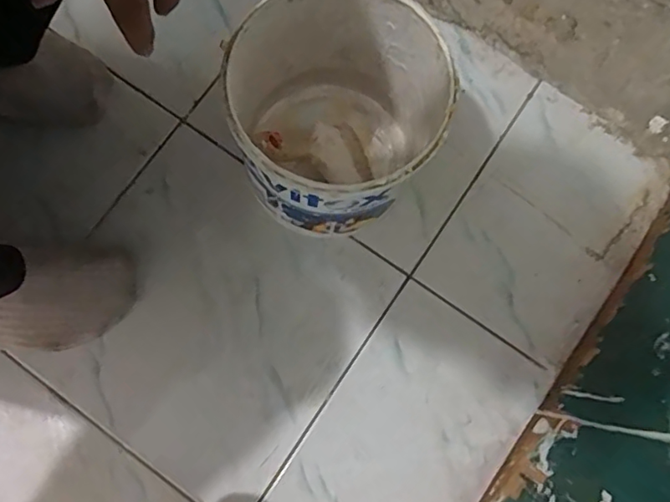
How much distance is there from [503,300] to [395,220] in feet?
0.452

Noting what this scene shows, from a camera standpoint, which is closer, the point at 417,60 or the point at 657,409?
the point at 657,409

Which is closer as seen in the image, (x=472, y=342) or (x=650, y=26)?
(x=472, y=342)

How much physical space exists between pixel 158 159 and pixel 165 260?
115mm

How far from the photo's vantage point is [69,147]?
56.0 centimetres

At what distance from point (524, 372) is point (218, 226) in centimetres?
34.3

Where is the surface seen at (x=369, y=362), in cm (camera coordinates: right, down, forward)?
(3.3, 11.1, 55.8)

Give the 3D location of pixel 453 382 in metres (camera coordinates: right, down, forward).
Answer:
(0.117, 0.130, 0.558)

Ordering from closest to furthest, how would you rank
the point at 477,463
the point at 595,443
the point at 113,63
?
the point at 595,443, the point at 477,463, the point at 113,63

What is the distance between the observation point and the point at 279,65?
0.516 m

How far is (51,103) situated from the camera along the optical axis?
55.8 cm

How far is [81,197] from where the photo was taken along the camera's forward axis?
0.556m

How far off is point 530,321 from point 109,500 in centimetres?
44.6

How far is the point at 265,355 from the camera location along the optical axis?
21.53 inches

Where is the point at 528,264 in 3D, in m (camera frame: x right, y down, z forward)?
(0.200, 0.013, 0.584)

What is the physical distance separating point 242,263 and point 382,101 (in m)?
0.231

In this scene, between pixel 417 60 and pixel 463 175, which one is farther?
pixel 463 175

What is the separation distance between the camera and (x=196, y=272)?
1.818 feet

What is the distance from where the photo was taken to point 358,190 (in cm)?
39.9

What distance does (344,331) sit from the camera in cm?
55.6

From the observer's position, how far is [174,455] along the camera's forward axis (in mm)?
527

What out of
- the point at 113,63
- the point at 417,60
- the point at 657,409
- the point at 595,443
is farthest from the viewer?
the point at 113,63

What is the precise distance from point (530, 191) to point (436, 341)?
0.628 ft
